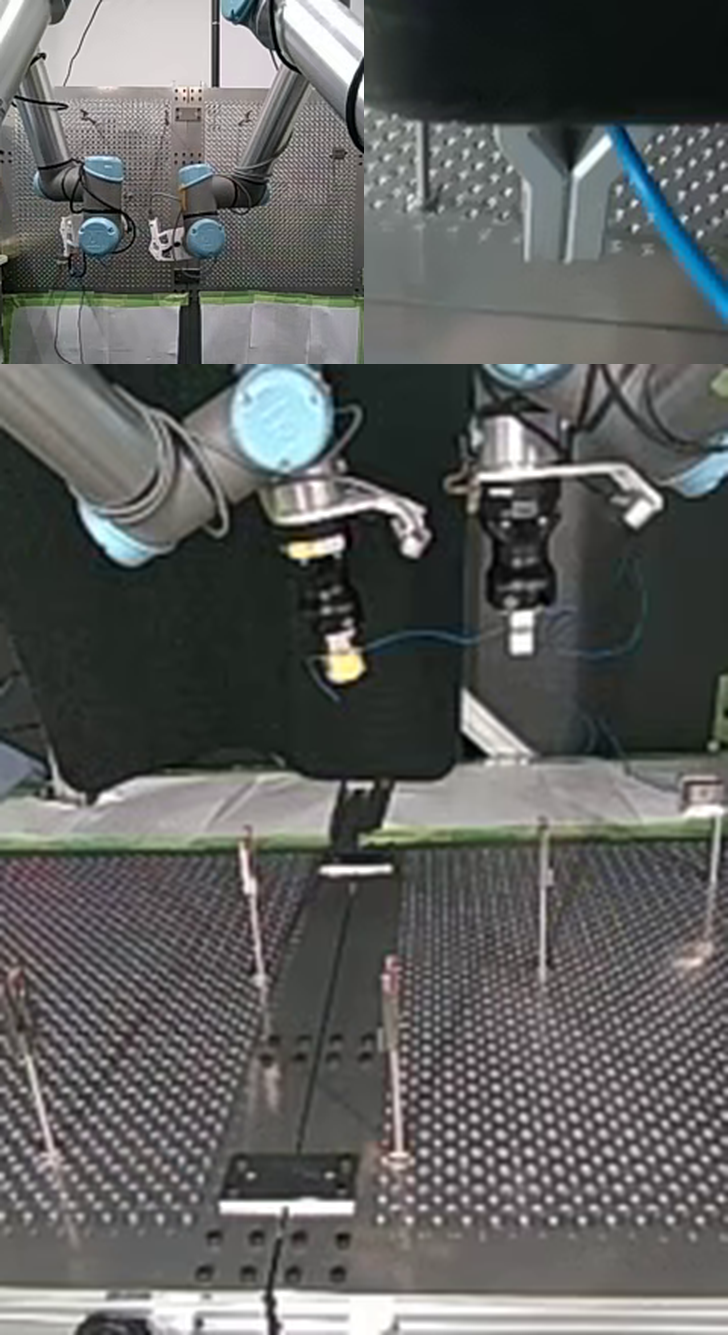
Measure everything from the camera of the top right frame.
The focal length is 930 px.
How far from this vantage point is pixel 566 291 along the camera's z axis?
544 mm

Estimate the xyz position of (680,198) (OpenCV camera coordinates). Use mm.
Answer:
(85, 11, 601)

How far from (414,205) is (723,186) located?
0.198m

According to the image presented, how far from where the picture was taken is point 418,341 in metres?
0.513

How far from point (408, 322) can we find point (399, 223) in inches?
2.84

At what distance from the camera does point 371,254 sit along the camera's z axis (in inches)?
21.61

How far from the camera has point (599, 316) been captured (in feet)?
1.756

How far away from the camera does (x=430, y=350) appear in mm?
510

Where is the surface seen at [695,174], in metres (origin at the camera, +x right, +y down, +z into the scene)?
(0.097, -0.005, 0.617)

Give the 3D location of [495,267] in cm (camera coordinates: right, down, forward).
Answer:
(-3.0, 5.0, 55.1)

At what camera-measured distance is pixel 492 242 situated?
0.564 metres

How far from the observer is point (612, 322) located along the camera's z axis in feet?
1.751

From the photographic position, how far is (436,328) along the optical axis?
51.9 centimetres

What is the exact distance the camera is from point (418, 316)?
20.63 inches

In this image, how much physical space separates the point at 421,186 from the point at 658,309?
0.525ft
